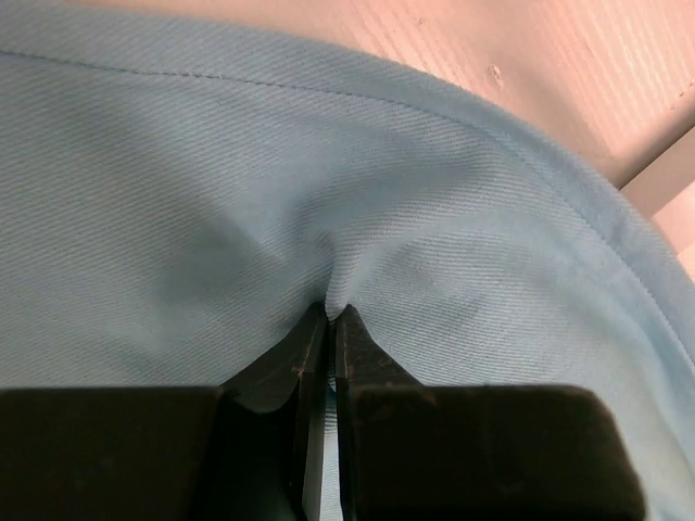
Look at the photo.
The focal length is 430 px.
- the spot at pixel (x=78, y=302) depth from viewpoint: 0.138 m.
- sensor-to-spot at pixel (x=30, y=333) distance: 0.138 m.
- Euclidean distance the spot at pixel (x=30, y=333) to the spot at pixel (x=544, y=288): 0.183 m.
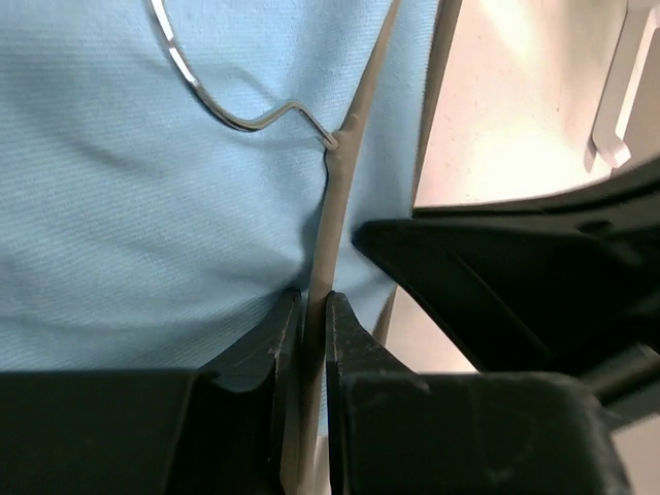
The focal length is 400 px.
- the spot at pixel (x=607, y=118) depth from viewpoint: 0.377 m.
- sensor-to-spot at pixel (x=33, y=243) distance: 0.099 m.
- Euclidean distance the spot at pixel (x=278, y=47) to the spot at pixel (x=58, y=219): 0.085 m.
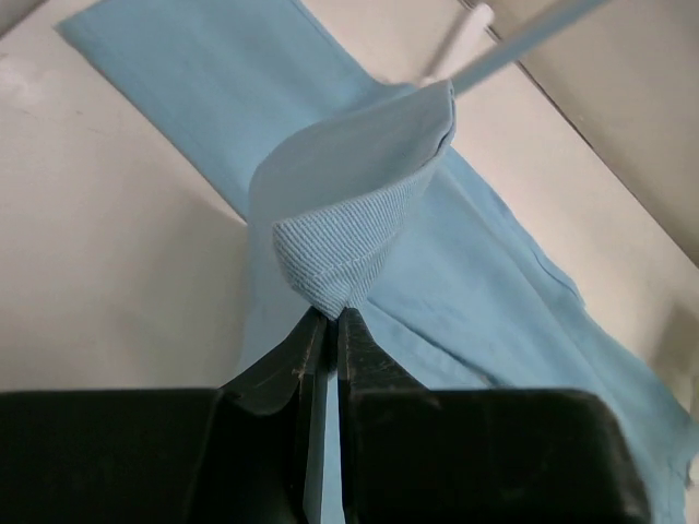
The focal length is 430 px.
- the spot at pixel (x=359, y=254) depth from viewpoint: 0.143 m.
- sensor-to-spot at pixel (x=130, y=74) distance: 0.375 m.
- Euclidean distance the spot at pixel (x=509, y=273) to the spot at pixel (x=464, y=260): 0.071 m.
